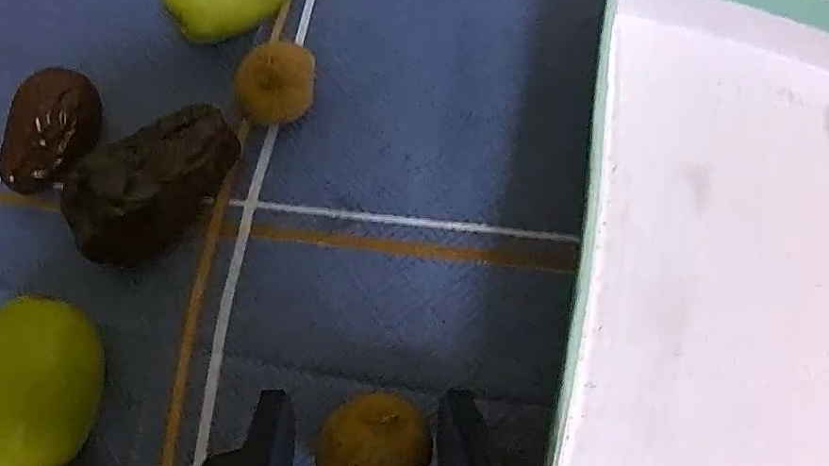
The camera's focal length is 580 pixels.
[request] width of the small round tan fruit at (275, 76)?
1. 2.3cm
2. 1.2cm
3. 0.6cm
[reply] 1.
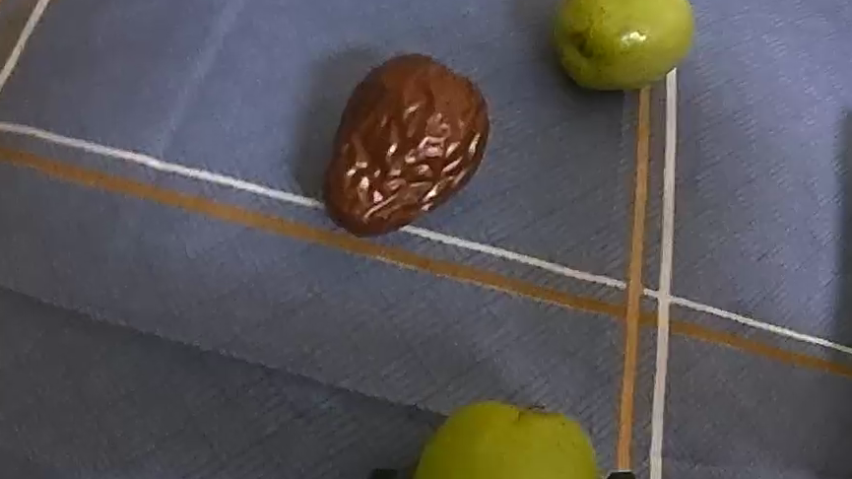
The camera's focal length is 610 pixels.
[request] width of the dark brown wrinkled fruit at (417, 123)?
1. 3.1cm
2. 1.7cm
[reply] 1.
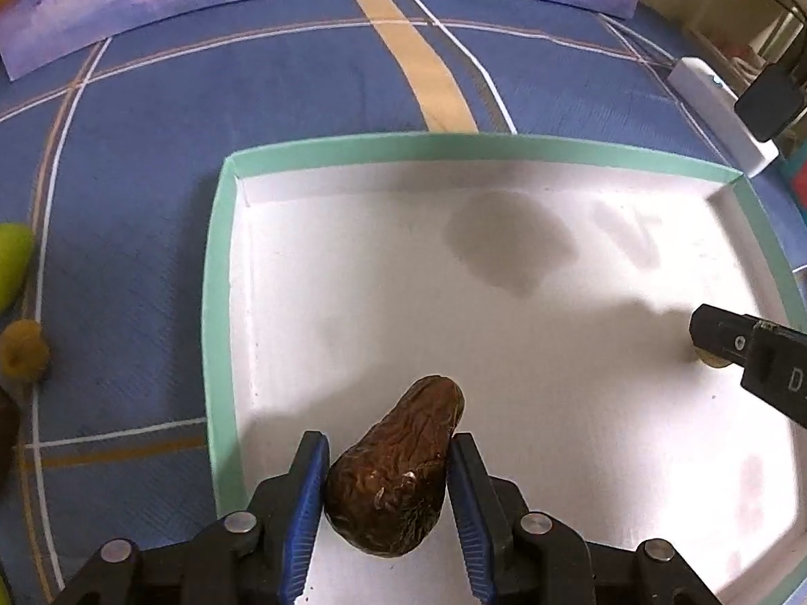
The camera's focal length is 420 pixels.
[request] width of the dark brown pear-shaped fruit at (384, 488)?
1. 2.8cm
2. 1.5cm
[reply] 1.
